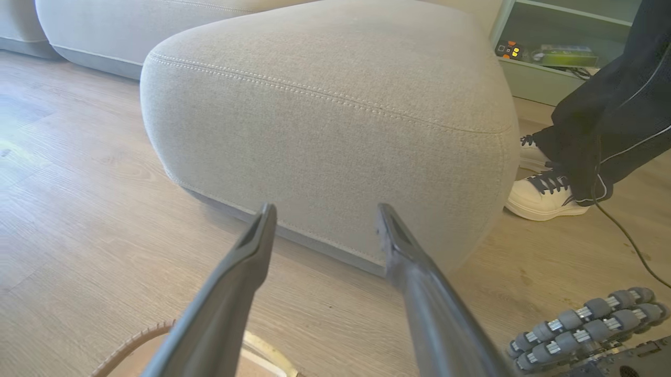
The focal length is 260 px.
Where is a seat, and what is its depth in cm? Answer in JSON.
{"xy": [325, 136], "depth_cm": 30.3}
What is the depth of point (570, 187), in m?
0.642
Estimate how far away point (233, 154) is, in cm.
37.1
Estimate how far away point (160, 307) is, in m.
0.426
